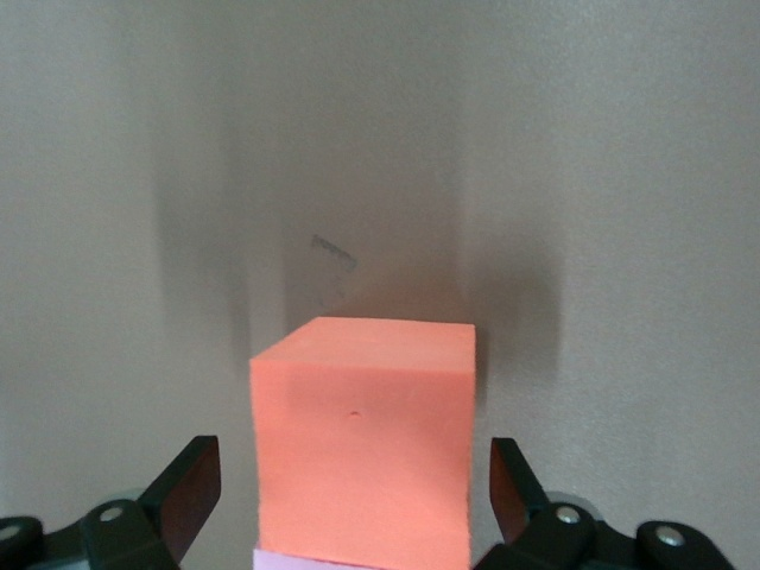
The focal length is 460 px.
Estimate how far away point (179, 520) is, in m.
0.123
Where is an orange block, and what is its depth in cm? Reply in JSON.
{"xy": [365, 400], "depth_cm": 12.3}
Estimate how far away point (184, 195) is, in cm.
18.9
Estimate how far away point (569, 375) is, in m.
0.170
